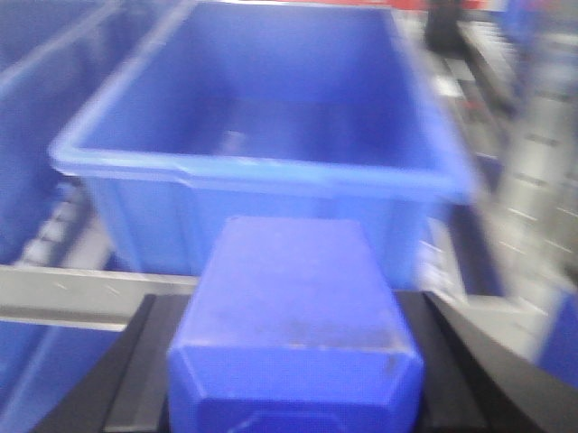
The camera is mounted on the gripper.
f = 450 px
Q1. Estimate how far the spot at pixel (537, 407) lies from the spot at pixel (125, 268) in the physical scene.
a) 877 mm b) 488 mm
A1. b

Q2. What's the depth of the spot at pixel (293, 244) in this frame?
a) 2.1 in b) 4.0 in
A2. b

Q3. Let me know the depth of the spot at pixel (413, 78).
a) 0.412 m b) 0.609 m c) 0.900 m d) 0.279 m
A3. b

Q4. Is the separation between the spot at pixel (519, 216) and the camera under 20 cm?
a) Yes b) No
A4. b

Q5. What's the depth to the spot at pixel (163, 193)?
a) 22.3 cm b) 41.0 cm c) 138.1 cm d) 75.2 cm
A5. b

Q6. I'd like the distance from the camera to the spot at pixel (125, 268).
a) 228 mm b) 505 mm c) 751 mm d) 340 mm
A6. b

